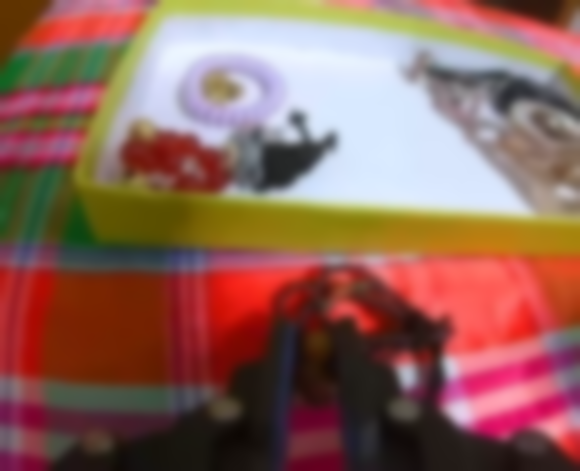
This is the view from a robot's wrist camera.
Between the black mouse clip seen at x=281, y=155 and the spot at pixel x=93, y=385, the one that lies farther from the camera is the black mouse clip seen at x=281, y=155.
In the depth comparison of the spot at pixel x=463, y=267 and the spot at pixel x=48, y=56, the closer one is the spot at pixel x=463, y=267.
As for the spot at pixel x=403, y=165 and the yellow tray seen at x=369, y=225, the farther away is the spot at pixel x=403, y=165.
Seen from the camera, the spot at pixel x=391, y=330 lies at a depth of 13.9 centimetres.
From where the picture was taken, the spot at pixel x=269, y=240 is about 14.4 centimetres away.
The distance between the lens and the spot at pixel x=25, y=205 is 15.0 centimetres.
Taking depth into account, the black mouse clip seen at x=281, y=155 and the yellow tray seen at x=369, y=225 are 4.5 centimetres apart.
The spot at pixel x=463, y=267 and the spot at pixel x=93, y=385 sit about 14.5 centimetres from each other.
